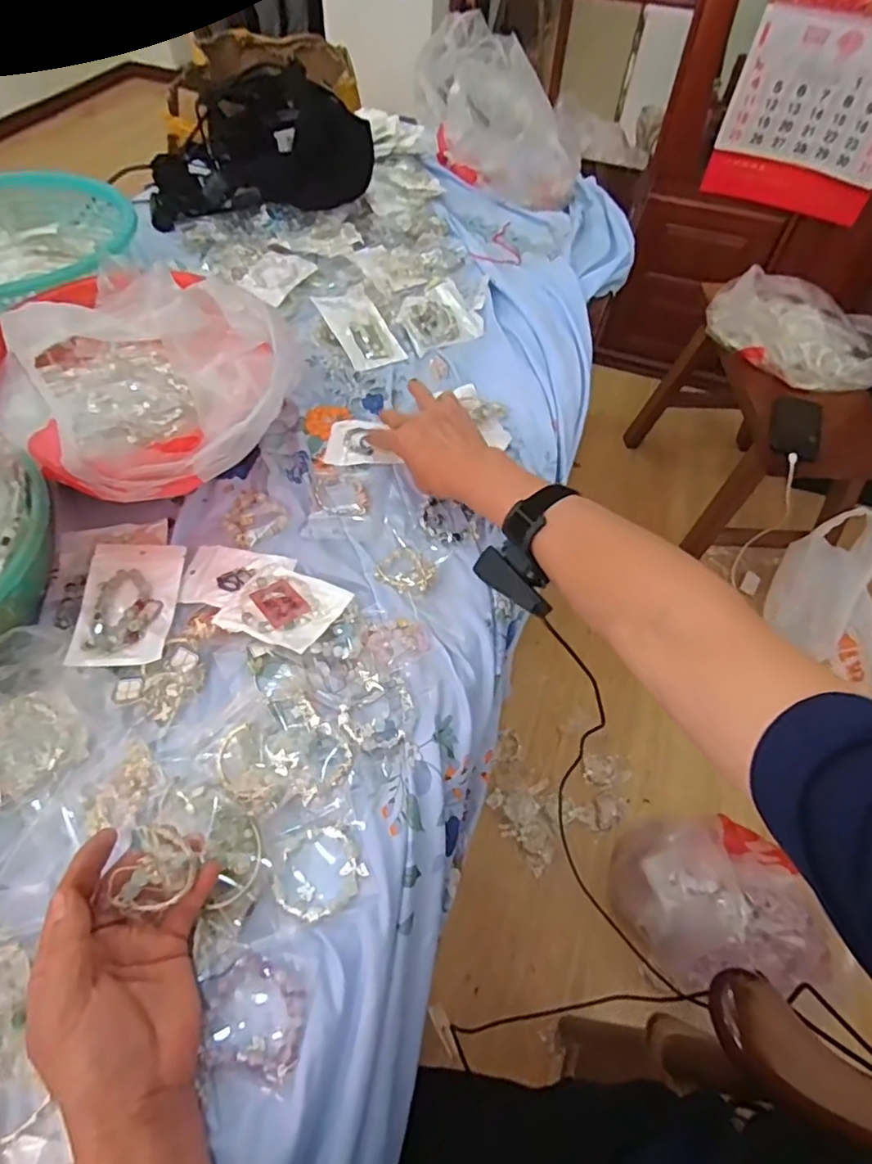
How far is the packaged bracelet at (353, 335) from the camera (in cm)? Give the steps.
Opposite edges: (311, 296), (407, 359)
Real size ≈ 14.7 cm
Size in the image = sqrt((407 - 311)^2 + (359 - 296)^2) = 115 px
Focal length ≈ 590 px
Depth = focal length * real size / size in the image = 590 * 14.7 / 115 = 75.4 cm
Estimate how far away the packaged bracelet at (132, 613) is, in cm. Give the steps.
Opposite edges: (144, 545), (111, 667)
Real size ≈ 11.2 cm
Size in the image = sqrt((144 - 111)^2 + (667 - 545)^2) = 126 px
Depth = focal length * real size / size in the image = 590 * 11.2 / 126 = 52.4 cm
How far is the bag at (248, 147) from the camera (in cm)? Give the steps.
Opposite edges: (149, 167), (372, 137)
Real size ≈ 34.3 cm
Size in the image = sqrt((372 - 149)^2 + (167 - 137)^2) = 225 px
Depth = focal length * real size / size in the image = 590 * 34.3 / 225 = 89.9 cm
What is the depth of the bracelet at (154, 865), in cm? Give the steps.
Opposite edges: (108, 870), (199, 870)
Real size ≈ 5.5 cm
Size in the image = 199 - 108 = 91 px
Depth = focal length * real size / size in the image = 590 * 5.5 / 91 = 35.7 cm
